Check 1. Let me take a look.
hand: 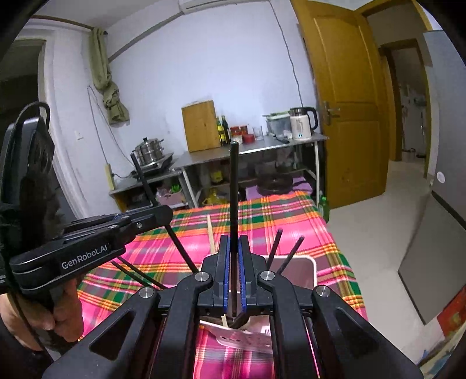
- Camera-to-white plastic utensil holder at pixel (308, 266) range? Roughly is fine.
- 0.2 meters
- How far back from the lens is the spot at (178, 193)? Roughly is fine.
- 1.3 meters
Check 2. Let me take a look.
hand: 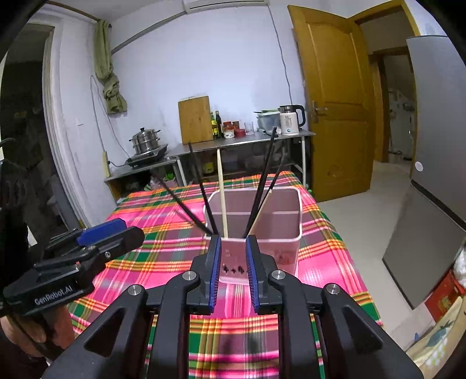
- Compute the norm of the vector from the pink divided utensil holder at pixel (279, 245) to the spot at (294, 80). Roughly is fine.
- 1.8 meters
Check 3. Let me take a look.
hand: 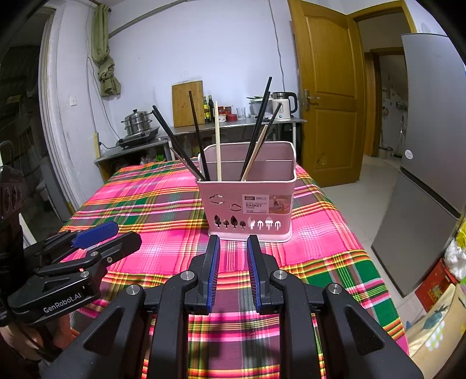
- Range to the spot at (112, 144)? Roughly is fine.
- 1.5 meters
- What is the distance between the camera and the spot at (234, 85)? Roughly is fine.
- 1.5 meters
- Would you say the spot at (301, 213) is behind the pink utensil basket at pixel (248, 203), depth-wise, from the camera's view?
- yep
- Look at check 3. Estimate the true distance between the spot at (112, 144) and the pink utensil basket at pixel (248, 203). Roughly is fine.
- 1.8 meters
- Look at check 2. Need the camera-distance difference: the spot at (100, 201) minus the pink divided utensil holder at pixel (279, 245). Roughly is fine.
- 1.0 meters
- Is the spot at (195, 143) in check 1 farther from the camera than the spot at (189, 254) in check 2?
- yep
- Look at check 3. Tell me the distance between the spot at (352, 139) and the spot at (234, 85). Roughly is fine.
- 1.3 meters
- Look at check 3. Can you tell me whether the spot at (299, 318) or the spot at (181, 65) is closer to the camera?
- the spot at (299, 318)
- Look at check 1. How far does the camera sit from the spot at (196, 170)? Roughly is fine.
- 1.5 meters
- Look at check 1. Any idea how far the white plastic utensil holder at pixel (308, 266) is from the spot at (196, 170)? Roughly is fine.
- 1.4 meters
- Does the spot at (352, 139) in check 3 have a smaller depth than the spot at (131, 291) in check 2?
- nope
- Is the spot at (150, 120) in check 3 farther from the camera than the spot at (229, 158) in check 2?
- nope
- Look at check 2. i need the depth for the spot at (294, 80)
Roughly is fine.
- 1.4 meters
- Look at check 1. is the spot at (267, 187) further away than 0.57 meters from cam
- yep
